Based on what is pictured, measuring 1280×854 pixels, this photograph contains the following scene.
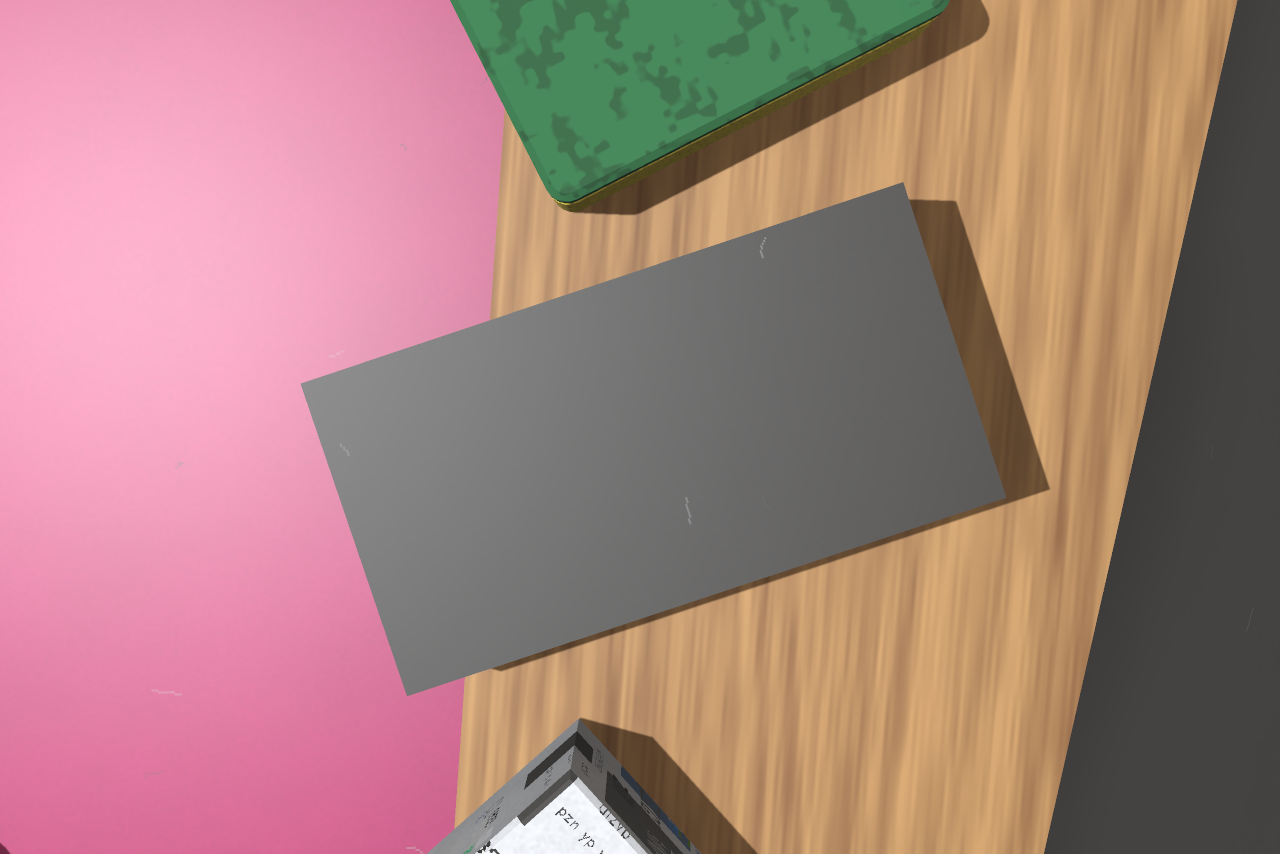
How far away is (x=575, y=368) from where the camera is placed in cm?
27.9

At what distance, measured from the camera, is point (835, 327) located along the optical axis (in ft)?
0.91

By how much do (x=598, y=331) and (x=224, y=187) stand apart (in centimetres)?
6.9

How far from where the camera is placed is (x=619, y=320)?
279 mm

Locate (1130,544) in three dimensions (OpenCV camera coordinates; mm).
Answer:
(68, 16, 306)

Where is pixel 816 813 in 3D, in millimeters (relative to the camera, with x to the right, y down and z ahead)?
(25, 55, 318)

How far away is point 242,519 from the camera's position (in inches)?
12.53

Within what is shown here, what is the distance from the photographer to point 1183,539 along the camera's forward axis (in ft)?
0.92

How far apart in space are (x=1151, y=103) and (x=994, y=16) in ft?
0.08

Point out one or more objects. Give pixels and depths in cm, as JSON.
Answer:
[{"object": "block", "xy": [654, 439], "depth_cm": 27.9}]

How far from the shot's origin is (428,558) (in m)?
0.28

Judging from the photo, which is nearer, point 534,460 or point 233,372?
point 534,460

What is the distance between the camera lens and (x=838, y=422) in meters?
0.28

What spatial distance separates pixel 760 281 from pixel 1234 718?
0.261 ft

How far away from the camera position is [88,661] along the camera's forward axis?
0.32 m

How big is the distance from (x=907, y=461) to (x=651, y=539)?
3.4cm
